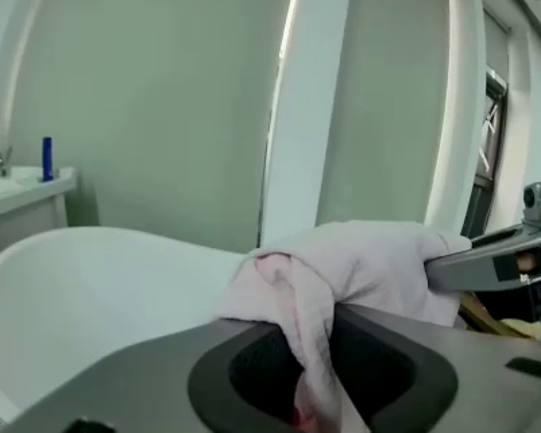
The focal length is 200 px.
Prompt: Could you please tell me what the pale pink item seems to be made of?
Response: Soft fabric

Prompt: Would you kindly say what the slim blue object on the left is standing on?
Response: The white counter by the tap

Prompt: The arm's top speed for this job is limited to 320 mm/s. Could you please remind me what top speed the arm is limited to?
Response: The arm's top speed is limited to 320 mm/s.

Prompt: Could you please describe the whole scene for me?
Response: This looks like a bathroom with pale green walls, white trim and a large white bathtub. A pale pink piece of fabric is draped at the gripper in the foreground. A slim blue object stands on a white counter at the left, and there is a window at the right.

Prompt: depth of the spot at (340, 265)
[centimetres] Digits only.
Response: 10.2

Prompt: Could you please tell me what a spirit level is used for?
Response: A spirit level is used to check whether a surface is perfectly horizontal or vertical.

